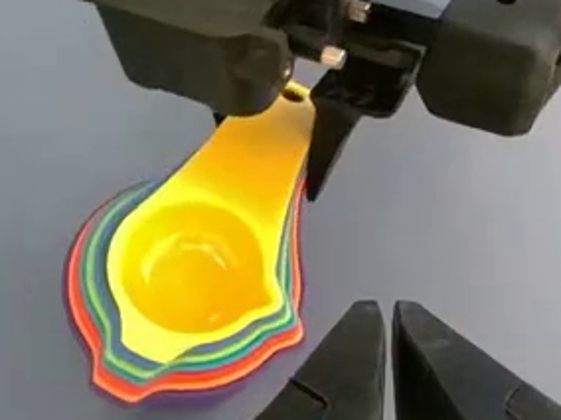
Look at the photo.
The image puts the surface at column 168, row 48 at a depth of 15.8 cm.
The straight-line distance between the surface at column 544, row 2 and the surface at column 64, row 284 is 22.3 cm.
Of the two, the surface at column 362, row 16 and the surface at column 352, row 200, the one nearest the camera is the surface at column 362, row 16.
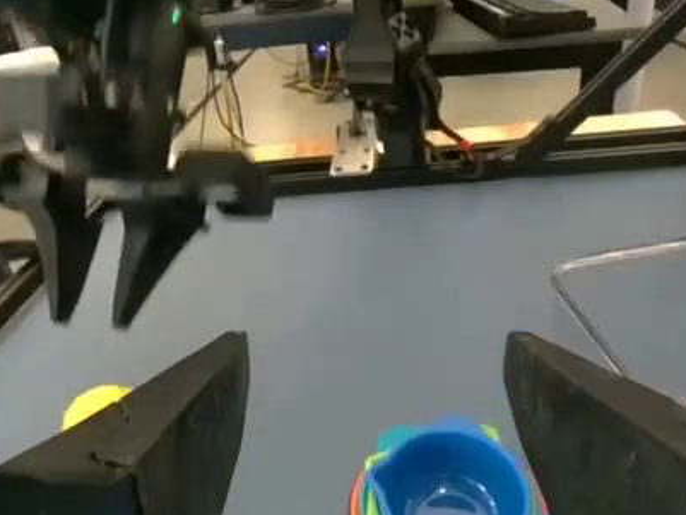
The image puts the surface at column 467, row 175 at a depth of 62.2 cm.
The straight-line distance between the surface at column 589, row 266 and the surface at column 298, row 467 is 19.7 cm.
Of the two, the surface at column 365, row 305 and the surface at column 358, row 418, the one nearest the camera is the surface at column 358, row 418.
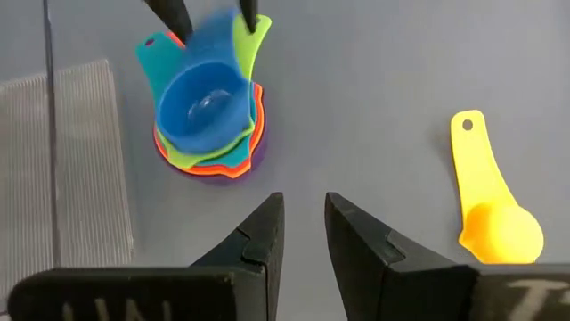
The image puts the surface at column 85, row 194 at a depth of 25.5 cm.
The straight-line distance between the surface at column 239, row 155 and the surface at column 535, row 113 is 26.5 cm.
Of the two, the surface at column 238, row 237 and the surface at column 528, row 209, the one nearest the camera is the surface at column 238, row 237.
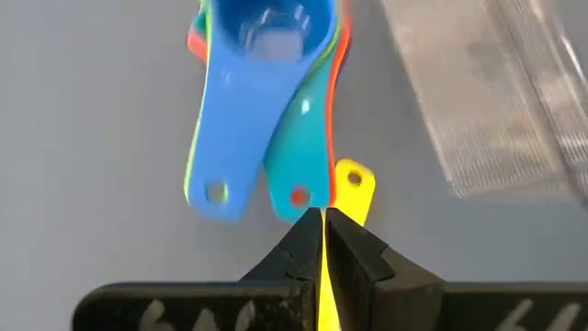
The image puts the surface at column 482, row 108 at a depth of 21.3 cm.
The straight-line distance between the surface at column 78, row 231 and the surface at column 482, row 108 is 28.6 cm.
Of the two, the surface at column 231, row 144 and the surface at column 162, row 94, the one nearest the camera is the surface at column 231, row 144.
